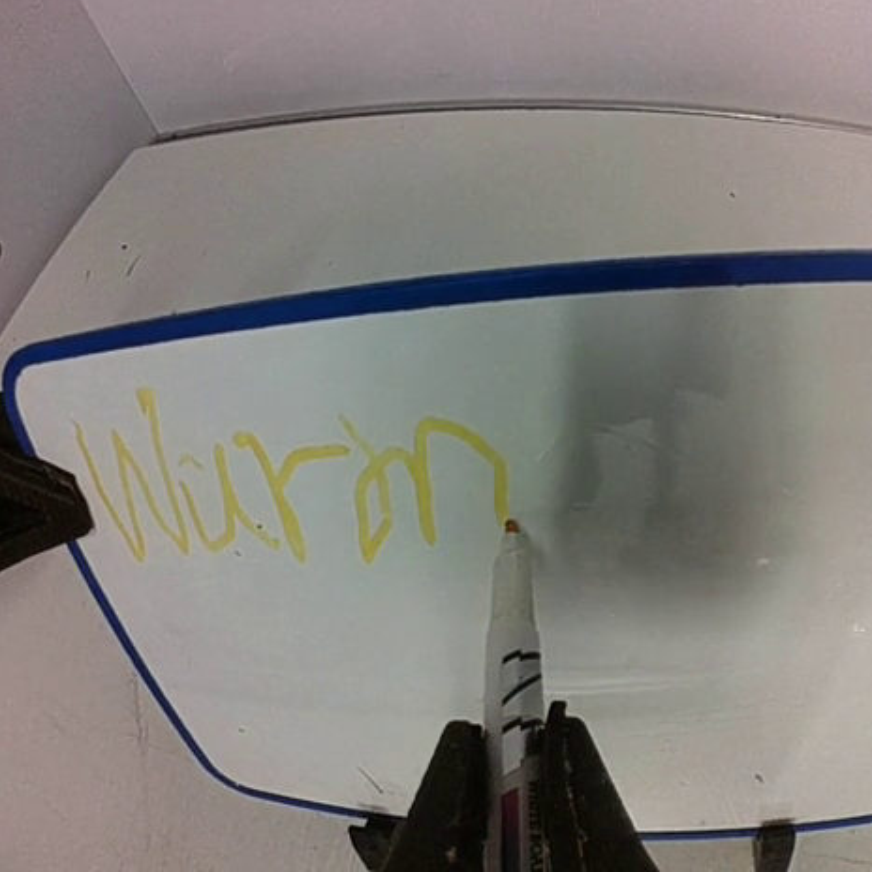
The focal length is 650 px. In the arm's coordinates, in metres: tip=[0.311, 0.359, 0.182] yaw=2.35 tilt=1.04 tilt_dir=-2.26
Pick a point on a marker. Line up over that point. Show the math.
Marker: at (513, 703)
Going straight down, the gripper lands at: (595, 770)
Error right in the picture ≈ -0.002 m
Error up in the picture ≈ 0.006 m
Picture right, in the arm's axes = (cos(yaw), sin(yaw)) = (cos(2.35), sin(2.35)) = (-0.703, 0.711)
Picture up, in the arm's axes = (-sin(yaw), cos(yaw)) = (-0.711, -0.703)
Move = error right * picture right + error up * picture up = -0.002 * (-0.703, 0.711) + 0.006 * (-0.711, -0.703) = (-0.003, -0.006) m
New position = tip + move = (0.311, 0.359) + (-0.003, -0.006) = (0.308, 0.353) m
Length of the move = sqrt((-0.003)^2 + (-0.006)^2) = 0.007 m
Lined up already (within 0.02 m)? 0.007 < 0.02, so yes
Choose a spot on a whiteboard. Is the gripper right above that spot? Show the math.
Whiteboard: at (760, 600)
Going straight down, the gripper lands at: (595, 770)
Error right in the picture ≈ 0.051 m
Error up in the picture ≈ 0.036 m
Picture right, in the arm's axes = (cos(yaw), sin(yaw)) = (cos(2.35), sin(2.35)) = (-0.703, 0.711)
Picture up, in the arm's axes = (-sin(yaw), cos(yaw)) = (-0.711, -0.703)
Move = error right * picture right + error up * picture up = 0.051 * (-0.703, 0.711) + 0.036 * (-0.711, -0.703) = (-0.061, 0.011) m
New position = tip + move = (0.311, 0.359) + (-0.061, 0.011) = (0.250, 0.370) m
Length of the move = sqrt((-0.061)^2 + 0.011^2) = 0.062 m
Lined up (within 0.02 m)? 0.062 >= 0.02, so no
